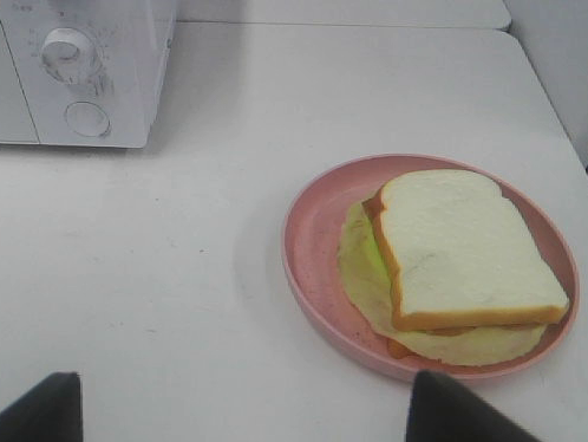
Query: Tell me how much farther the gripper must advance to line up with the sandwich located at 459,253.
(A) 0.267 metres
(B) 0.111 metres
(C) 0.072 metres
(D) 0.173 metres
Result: A
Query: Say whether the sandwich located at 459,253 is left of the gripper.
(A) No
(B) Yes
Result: A
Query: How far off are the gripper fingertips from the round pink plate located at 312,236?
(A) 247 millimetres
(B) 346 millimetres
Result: B
